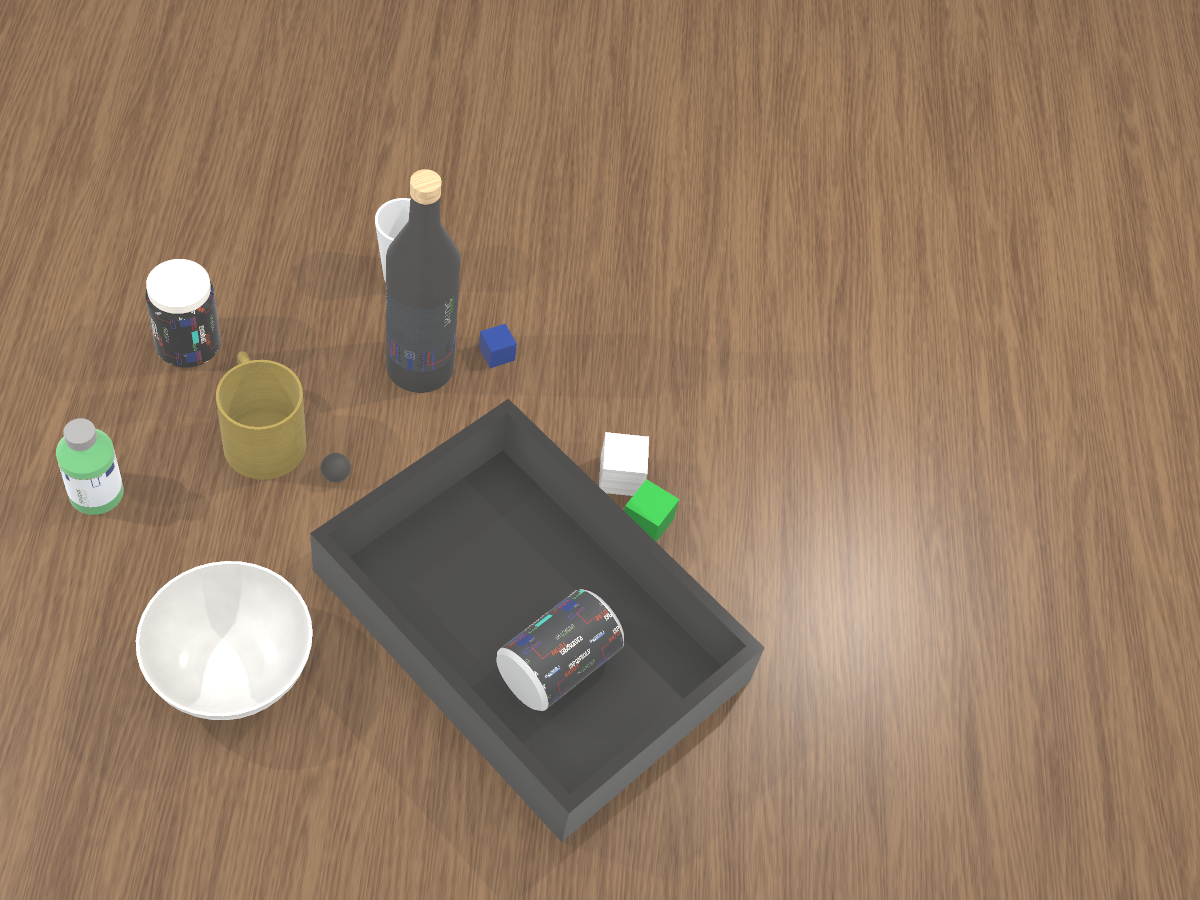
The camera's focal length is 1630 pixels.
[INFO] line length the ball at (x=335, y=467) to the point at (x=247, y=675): 0.24m
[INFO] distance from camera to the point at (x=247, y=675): 1.60m
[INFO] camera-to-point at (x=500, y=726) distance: 1.52m
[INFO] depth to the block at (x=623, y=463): 1.73m
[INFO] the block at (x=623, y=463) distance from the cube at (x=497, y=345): 0.21m
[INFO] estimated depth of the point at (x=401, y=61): 2.09m
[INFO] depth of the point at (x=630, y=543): 1.67m
